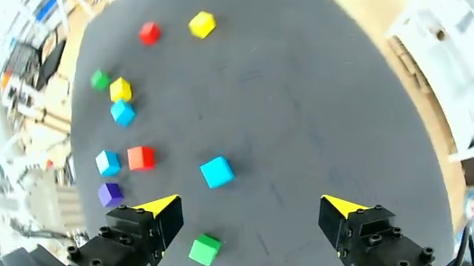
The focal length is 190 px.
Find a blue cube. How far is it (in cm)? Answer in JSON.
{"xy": [217, 171], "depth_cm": 22.6}
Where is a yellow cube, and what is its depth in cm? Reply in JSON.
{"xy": [202, 24], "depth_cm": 29.0}
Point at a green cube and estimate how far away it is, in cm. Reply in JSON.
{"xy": [207, 246], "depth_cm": 20.2}
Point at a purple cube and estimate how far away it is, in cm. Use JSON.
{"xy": [110, 194], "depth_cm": 22.1}
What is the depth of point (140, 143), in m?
0.271
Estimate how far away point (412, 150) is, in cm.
24.3
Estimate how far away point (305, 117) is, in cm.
26.8
